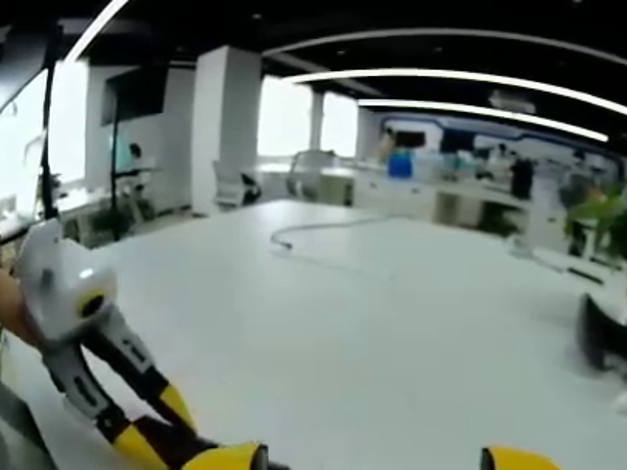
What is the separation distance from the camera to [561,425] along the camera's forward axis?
0.711 feet

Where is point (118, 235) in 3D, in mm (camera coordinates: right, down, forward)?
(-1279, -54, 1885)

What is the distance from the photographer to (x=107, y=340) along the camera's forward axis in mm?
230

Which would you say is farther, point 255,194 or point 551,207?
point 255,194

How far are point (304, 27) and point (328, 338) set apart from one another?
3757 millimetres

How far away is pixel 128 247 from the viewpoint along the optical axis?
79.1 cm

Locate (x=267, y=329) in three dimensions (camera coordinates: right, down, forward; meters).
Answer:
(-0.063, 0.123, 0.419)

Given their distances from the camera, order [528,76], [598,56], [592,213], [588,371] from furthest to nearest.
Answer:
[528,76], [598,56], [592,213], [588,371]

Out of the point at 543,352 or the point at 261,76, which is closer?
the point at 543,352

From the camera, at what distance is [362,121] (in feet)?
15.920

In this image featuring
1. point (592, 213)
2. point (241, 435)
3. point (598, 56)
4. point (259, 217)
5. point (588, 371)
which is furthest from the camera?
point (598, 56)

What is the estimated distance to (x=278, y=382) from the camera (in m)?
0.317

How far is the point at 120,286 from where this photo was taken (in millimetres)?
550

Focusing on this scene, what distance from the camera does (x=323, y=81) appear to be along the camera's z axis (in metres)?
4.895

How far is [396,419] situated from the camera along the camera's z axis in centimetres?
26.1

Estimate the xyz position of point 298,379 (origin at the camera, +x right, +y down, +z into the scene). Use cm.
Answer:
(-1.9, 15.0, 32.2)

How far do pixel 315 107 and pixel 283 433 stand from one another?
5.244 metres

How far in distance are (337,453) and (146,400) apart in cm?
17.0

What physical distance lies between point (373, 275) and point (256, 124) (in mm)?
3754

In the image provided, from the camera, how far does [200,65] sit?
3574 millimetres

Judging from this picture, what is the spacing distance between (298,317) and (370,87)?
16.796 ft

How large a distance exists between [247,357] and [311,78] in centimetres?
502.4

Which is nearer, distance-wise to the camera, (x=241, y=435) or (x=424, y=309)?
(x=241, y=435)
